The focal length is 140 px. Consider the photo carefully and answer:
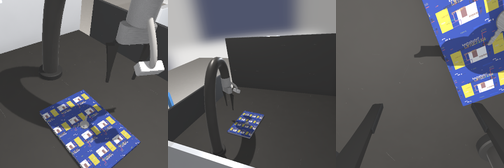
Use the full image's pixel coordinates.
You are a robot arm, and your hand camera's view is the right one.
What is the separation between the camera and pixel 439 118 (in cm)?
28.6

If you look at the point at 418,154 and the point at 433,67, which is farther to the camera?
the point at 418,154

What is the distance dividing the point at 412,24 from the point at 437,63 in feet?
0.229

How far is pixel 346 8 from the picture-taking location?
184 mm

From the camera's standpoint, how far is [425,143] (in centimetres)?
32.5

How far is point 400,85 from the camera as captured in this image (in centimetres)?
24.5

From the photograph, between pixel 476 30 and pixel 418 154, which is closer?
pixel 476 30

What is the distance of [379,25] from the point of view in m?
0.195

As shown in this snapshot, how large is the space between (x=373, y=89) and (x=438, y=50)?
0.132 m

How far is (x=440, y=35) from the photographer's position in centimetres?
19.2

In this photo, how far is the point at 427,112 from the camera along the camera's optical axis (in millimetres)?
277

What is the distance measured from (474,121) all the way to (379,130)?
0.664 ft

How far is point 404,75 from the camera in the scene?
23.5 centimetres

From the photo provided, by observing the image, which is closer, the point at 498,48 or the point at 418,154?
the point at 498,48

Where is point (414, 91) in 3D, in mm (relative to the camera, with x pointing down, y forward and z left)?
(14, 252, 9)

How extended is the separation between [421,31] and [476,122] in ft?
0.707

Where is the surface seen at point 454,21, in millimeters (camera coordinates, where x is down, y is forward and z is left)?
(-82, 184, -45)
